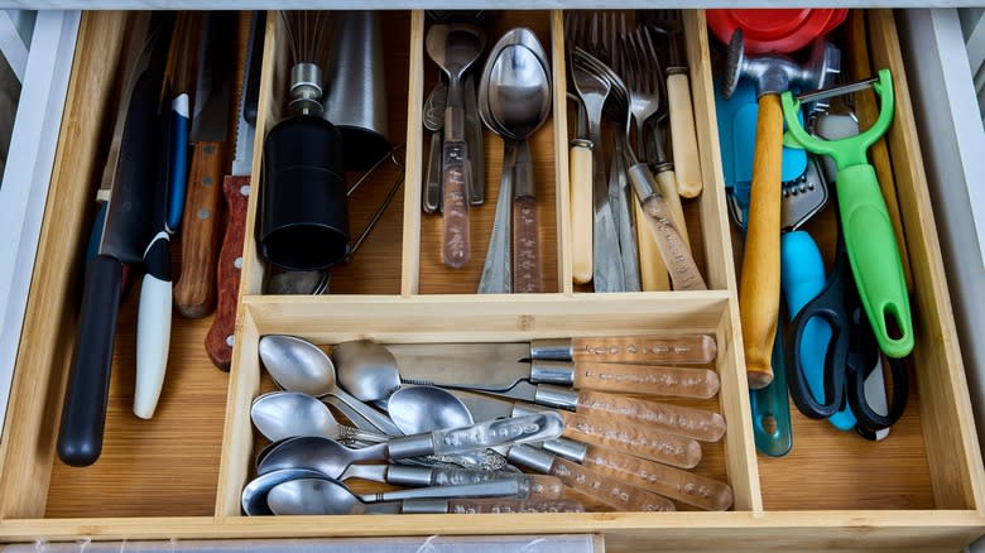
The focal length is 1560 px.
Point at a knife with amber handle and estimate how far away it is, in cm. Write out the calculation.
Position in the image: (594, 431)
Opposite edges: (452, 393), (700, 456)
Size in pixels = sqrt((700 - 452)^2 + (456 - 393)^2) = 256 px
Actual size ≈ 13.3 cm
Depth = focal length * actual size / size in pixels = 1560 * 13.3 / 256 = 81.0 cm
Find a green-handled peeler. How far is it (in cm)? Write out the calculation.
Position in the image: (864, 216)
Opposite edges: (836, 87), (899, 355)
Size in pixels = sqrt((899 - 836)^2 + (355 - 87)^2) = 275 px
Actual size ≈ 14.5 cm
Depth = focal length * actual size / size in pixels = 1560 * 14.5 / 275 = 82.3 cm
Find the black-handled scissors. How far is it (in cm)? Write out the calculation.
Position in the image: (842, 354)
Opposite edges: (840, 235), (860, 427)
Size in pixels = sqrt((860 - 840)^2 + (427 - 235)^2) = 193 px
Actual size ≈ 10.0 cm
Depth = focal length * actual size / size in pixels = 1560 * 10.0 / 193 = 80.8 cm
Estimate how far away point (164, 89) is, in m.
0.896
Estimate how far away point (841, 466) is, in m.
0.816
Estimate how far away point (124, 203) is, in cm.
84.0
